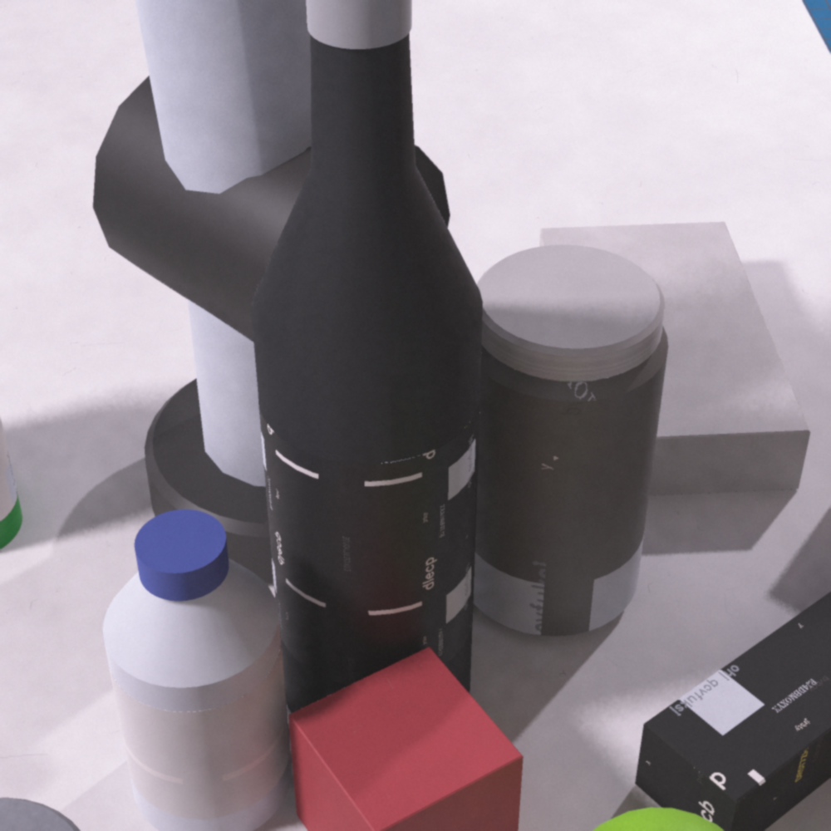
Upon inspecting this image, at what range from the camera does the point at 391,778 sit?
20.14 inches

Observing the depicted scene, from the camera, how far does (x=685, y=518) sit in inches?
27.29

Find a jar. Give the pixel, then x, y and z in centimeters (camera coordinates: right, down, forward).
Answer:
(565, 435), at (5.5, 0.7, 56.1)

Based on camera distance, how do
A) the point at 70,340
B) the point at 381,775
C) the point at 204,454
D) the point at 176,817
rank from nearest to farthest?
1. the point at 381,775
2. the point at 176,817
3. the point at 204,454
4. the point at 70,340

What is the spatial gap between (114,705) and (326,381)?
0.21 m

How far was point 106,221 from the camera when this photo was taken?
612 millimetres

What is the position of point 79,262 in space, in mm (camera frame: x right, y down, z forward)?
(-187, -85, 853)

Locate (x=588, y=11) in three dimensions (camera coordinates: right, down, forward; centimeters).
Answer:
(12.4, -29.0, 109.9)

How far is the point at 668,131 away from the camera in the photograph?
3.165 feet

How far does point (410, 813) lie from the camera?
0.50 meters

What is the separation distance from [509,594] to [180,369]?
0.24 m

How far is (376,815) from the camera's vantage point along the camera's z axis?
50.0 centimetres

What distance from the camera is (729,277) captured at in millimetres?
777

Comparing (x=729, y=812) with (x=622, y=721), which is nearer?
(x=729, y=812)

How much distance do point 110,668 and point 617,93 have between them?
61.2cm

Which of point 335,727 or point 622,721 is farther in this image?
point 622,721

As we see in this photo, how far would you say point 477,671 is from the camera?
0.62 metres
